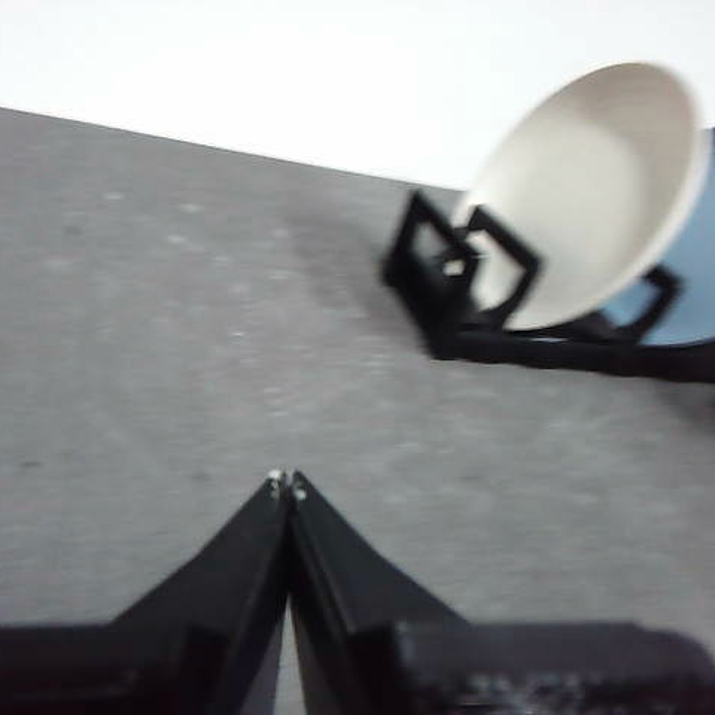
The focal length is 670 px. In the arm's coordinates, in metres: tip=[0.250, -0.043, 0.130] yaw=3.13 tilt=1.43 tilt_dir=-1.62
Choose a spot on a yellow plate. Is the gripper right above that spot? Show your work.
Yellow plate: at (589, 194)
Going straight down, the gripper lands: below the picture
Gap right in the picture ≈ 0.223 m
Gap up in the picture ≈ 0.385 m
Picture right, in the arm's axes = (cos(yaw), sin(yaw)) = (cos(3.13), sin(3.13)) = (-1.000, 0.012)
Picture up, in the arm's axes = (-sin(yaw), cos(yaw)) = (-0.012, -1.000)
Move = gap right × picture right + gap up × picture up = 0.223 × (-1.000, 0.012) + 0.385 × (-0.012, -1.000) = (-0.228, -0.382) m
New position = tip + move = (0.250, -0.043) + (-0.228, -0.382) = (0.022, -0.425) m
Length of the move = √((-0.228)² + (-0.382)²) = 0.445 m
Lined up (within 0.02 m)? 0.445 ≥ 0.02, so no
